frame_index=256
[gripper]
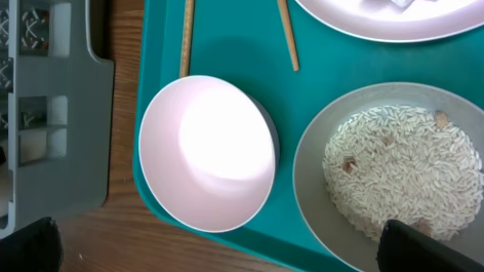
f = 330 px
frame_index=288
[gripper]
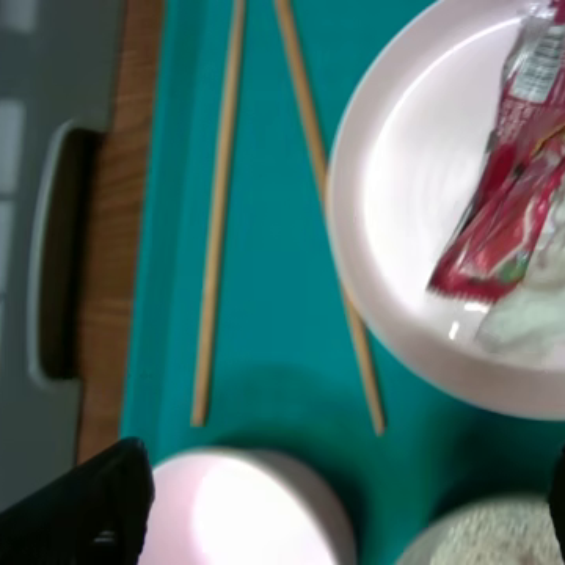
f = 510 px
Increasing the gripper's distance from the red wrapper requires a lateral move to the left.
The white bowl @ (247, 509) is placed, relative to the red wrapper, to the left in this shot.
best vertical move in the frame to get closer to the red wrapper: up
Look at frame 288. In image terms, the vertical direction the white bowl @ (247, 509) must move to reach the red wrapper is up.
